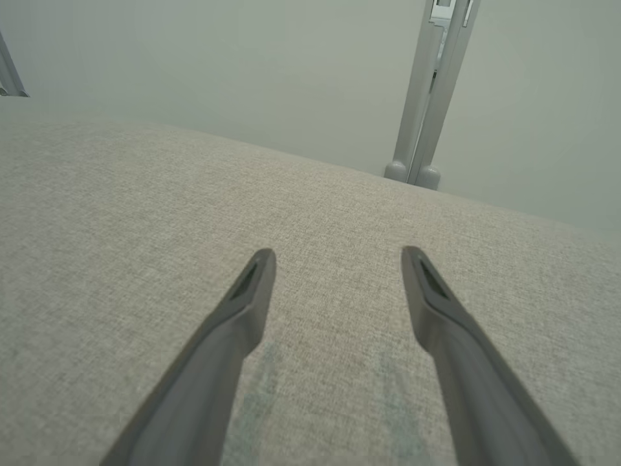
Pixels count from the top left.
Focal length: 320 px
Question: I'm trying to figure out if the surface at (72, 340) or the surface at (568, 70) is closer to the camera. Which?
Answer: The surface at (72, 340)

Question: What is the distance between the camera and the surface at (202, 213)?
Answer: Roughly 20.1 centimetres

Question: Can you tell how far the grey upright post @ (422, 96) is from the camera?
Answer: Roughly 49.8 centimetres

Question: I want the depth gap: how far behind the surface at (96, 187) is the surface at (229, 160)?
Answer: Roughly 5.0 centimetres

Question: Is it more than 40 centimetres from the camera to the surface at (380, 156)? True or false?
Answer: True

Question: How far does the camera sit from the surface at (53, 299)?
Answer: Roughly 14.4 centimetres

